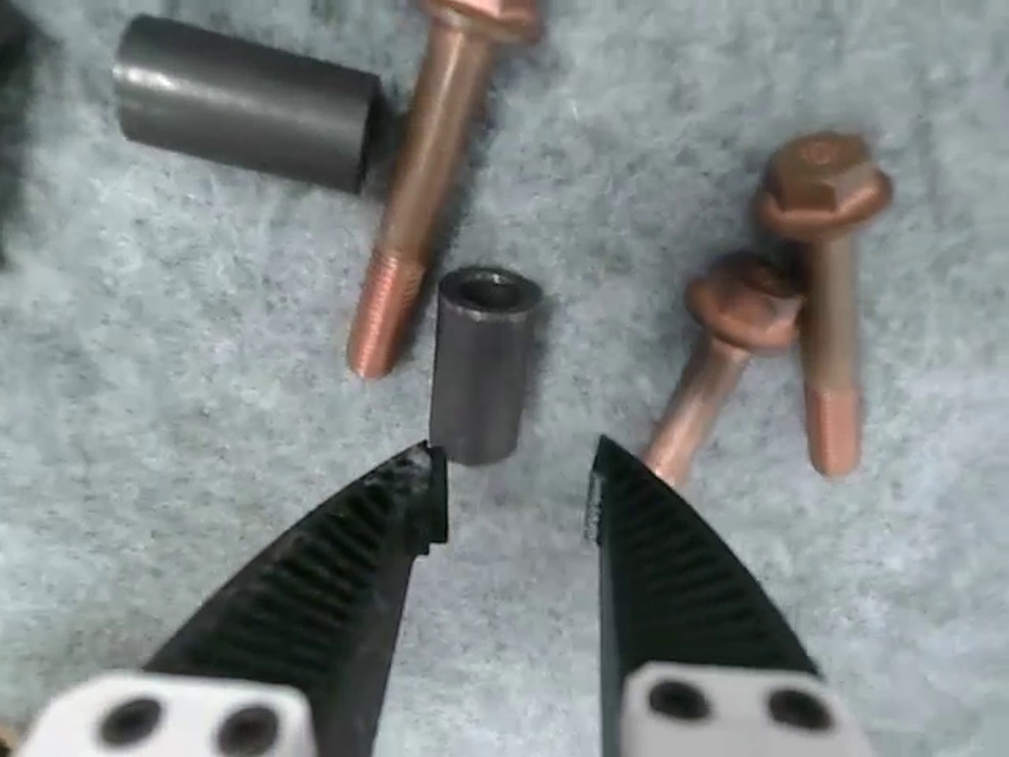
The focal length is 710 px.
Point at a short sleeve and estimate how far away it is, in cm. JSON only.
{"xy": [486, 368], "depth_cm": 13.0}
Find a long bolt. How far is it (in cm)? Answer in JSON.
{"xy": [429, 175], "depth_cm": 11.0}
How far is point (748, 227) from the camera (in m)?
0.13
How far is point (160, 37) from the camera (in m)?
0.10
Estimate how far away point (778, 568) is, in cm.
18.5
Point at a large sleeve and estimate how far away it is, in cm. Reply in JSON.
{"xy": [245, 103], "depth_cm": 10.1}
